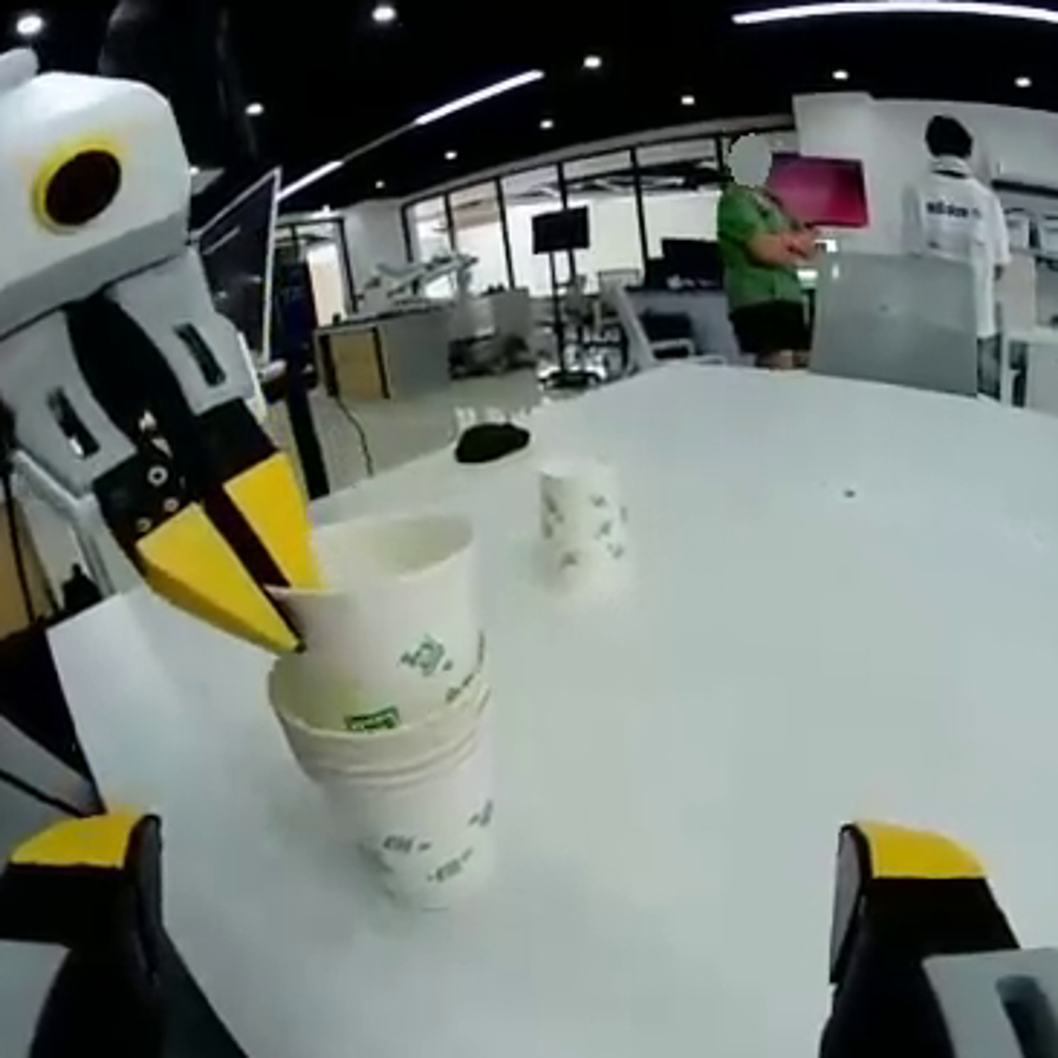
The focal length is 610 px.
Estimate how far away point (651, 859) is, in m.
0.216
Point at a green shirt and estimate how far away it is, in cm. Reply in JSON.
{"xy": [753, 212], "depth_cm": 184.6}
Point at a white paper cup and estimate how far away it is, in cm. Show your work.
Location: (391, 631)
Edge pixels: (299, 631), (478, 614)
Apparent size = √((478 − 299)² + (631 − 614)²) = 180 px
Real size ≈ 4.9 cm
Distance from the camera = focal length × real size ÷ apparent size = 610 × 4.9 ÷ 180 = 16.6 cm
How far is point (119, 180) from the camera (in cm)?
11.9
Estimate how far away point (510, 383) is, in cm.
494.5
